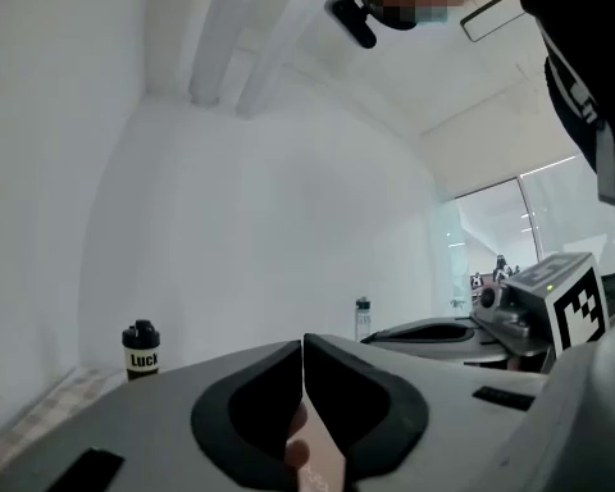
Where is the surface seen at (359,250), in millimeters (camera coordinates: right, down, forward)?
(298, 26, 1086)

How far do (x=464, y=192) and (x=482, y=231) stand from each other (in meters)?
0.599

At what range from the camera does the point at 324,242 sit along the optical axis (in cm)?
95.9

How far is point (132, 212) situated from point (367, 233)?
115.8 cm

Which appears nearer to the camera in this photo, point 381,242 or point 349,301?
point 349,301

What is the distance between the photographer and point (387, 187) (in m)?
1.386

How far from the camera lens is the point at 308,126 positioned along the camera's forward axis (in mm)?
1059

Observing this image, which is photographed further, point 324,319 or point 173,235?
point 324,319

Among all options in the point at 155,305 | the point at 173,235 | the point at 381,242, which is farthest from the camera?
the point at 381,242

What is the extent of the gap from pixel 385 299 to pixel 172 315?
111.1cm

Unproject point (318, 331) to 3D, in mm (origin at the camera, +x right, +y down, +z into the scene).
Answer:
(51, 395, 851)

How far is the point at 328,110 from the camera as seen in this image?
121.8 cm

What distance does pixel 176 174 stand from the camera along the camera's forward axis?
2.079 feet

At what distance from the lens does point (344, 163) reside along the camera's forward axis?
3.809ft

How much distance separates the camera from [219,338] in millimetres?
632

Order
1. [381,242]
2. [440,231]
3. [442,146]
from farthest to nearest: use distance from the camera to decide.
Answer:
[442,146] > [440,231] > [381,242]

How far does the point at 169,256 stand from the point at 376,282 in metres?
1.055

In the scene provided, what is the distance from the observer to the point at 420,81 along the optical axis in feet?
5.219

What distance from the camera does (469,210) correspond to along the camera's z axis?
2177mm

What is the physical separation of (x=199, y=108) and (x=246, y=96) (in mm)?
230

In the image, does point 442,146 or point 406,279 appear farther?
point 442,146

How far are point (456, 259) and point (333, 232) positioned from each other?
1957 mm

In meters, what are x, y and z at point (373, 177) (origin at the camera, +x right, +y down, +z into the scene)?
(0.480, -0.497, 1.313)
